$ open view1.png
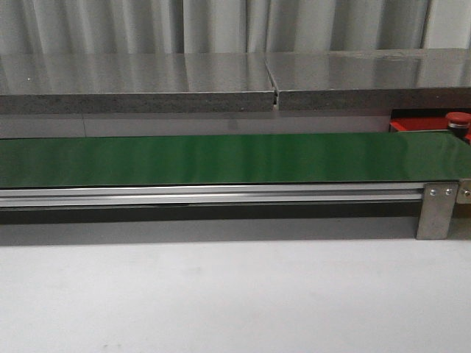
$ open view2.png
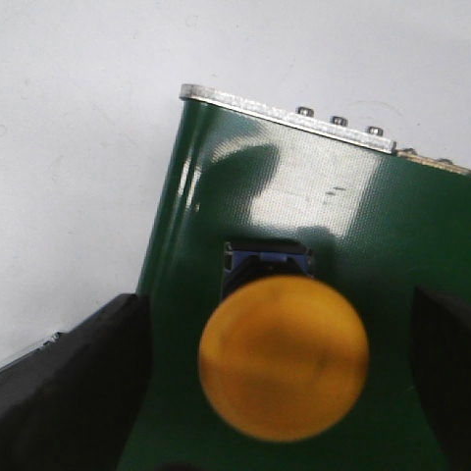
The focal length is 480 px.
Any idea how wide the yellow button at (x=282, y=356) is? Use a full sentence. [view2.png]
For the yellow button at (x=282, y=356), the width is 3.9 cm.

